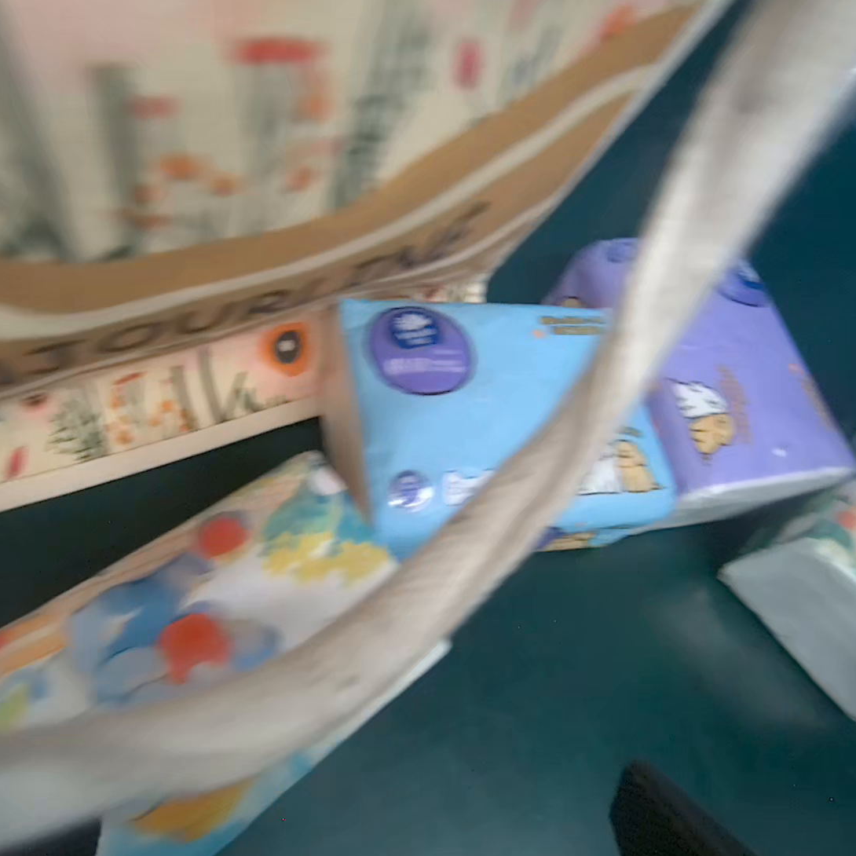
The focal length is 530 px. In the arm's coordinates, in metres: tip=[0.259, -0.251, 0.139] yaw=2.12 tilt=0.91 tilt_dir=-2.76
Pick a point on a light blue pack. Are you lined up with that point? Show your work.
Light blue pack: at (448, 382)
Where the gripper would land, going straight down: (289, 729)
Offset right in the image ≈ 0.051 m
Offset up in the image ≈ 0.116 m
Image right, in the arm's axes = (cos(yaw), sin(yaw)) = (cos(2.12), sin(2.12)) = (-0.522, 0.853)
Image up, in the arm's axes = (-sin(yaw), cos(yaw)) = (-0.853, -0.522)
Move = offset right · image right + offset up · image up = 0.051 · (-0.522, 0.853) + 0.116 · (-0.853, -0.522) = (-0.126, -0.017) m
Target = tip + move = (0.259, -0.251) + (-0.126, -0.017) = (0.133, -0.268) m
Distance to move = √((-0.126)² + (-0.017)²) = 0.127 m
Lined up (within 0.02 m)? 0.127 ≥ 0.02, so no
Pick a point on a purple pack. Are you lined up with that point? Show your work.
Purple pack: at (756, 447)
Where the gripper would land, going straight down: (289, 729)
Offset right in the image ≈ 0.194 m
Offset up in the image ≈ 0.104 m
Image right, in the arm's axes = (cos(yaw), sin(yaw)) = (cos(2.12), sin(2.12)) = (-0.522, 0.853)
Image up, in the arm's axes = (-sin(yaw), cos(yaw)) = (-0.853, -0.522)
Move = offset right · image right + offset up · image up = 0.194 · (-0.522, 0.853) + 0.104 · (-0.853, -0.522) = (-0.190, 0.111) m
Target = tip + move = (0.259, -0.251) + (-0.190, 0.111) = (0.069, -0.140) m
Distance to move = √((-0.190)² + 0.111²) = 0.220 m
Lined up (within 0.02 m)? 0.220 ≥ 0.02, so no
